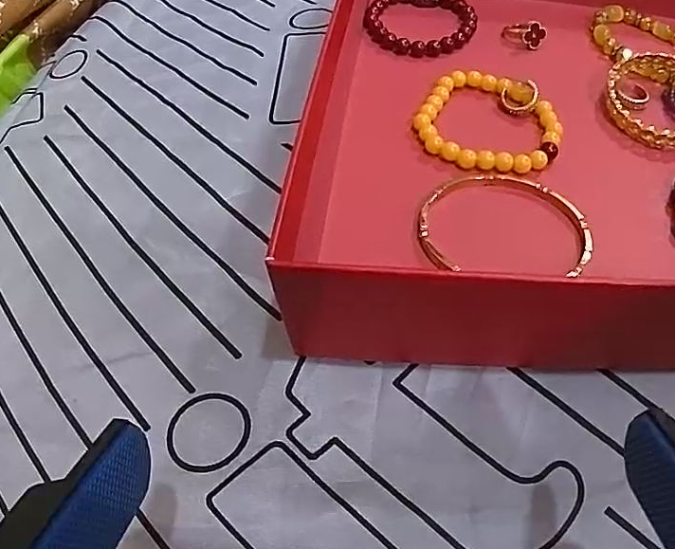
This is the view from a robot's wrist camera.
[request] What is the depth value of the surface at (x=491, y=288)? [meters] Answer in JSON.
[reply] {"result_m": 0.135}
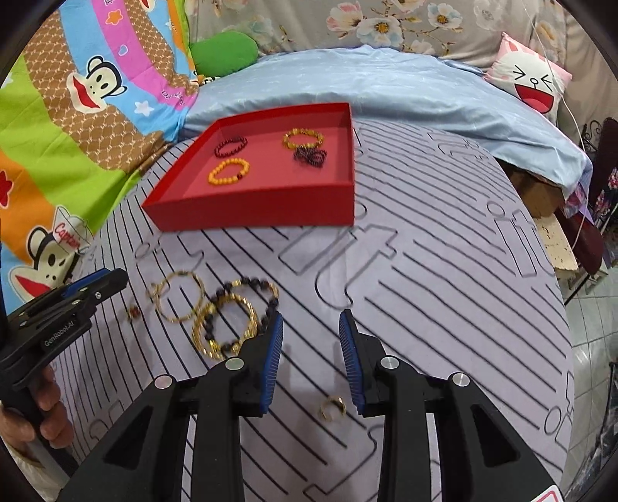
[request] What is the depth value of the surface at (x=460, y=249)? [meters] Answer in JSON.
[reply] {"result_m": 0.194}
